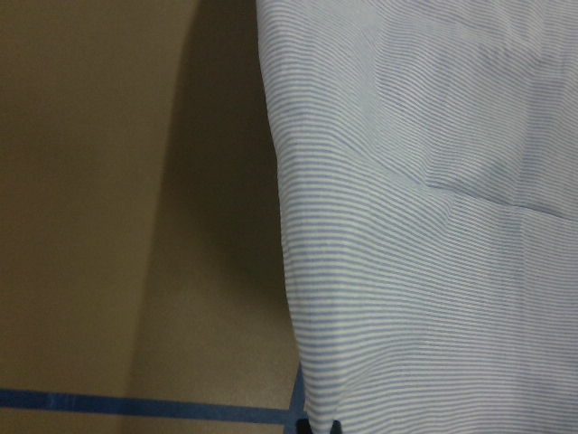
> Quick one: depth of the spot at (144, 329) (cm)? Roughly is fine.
23
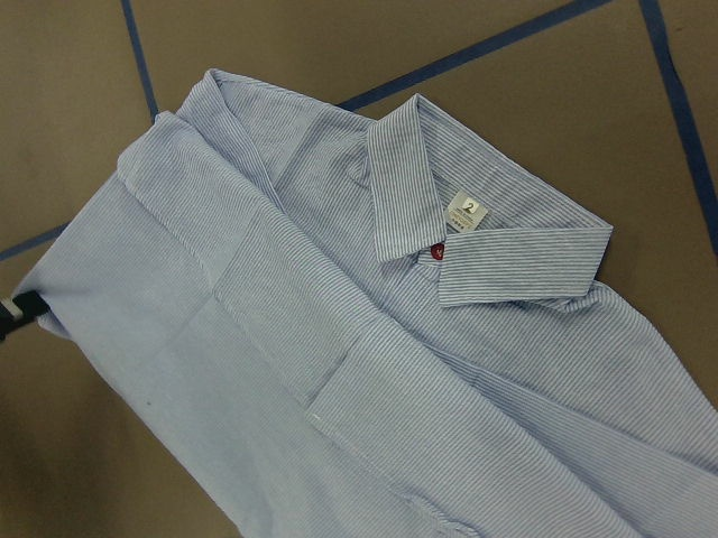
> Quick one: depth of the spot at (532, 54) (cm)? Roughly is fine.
35
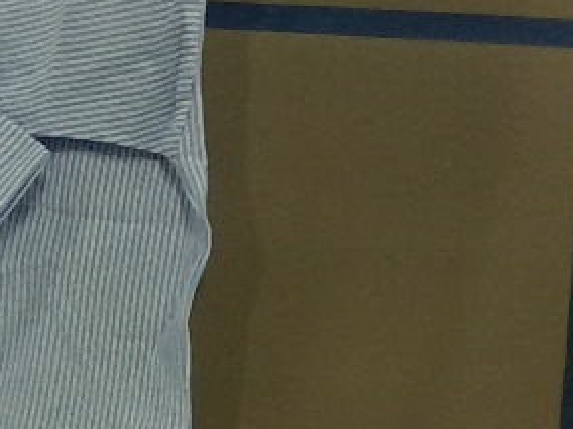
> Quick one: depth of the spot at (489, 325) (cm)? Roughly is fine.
33
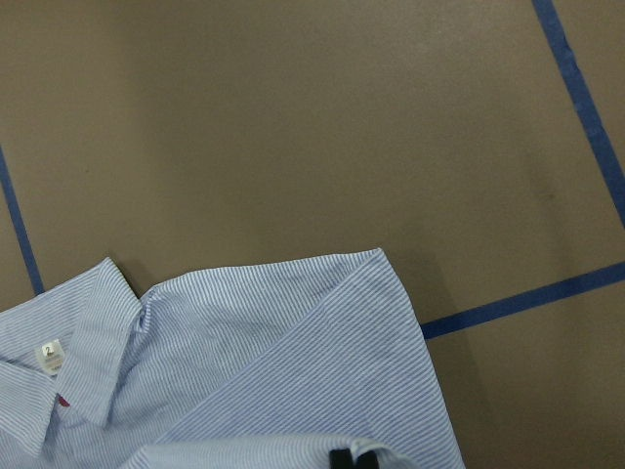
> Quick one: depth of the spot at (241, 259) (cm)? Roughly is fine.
30
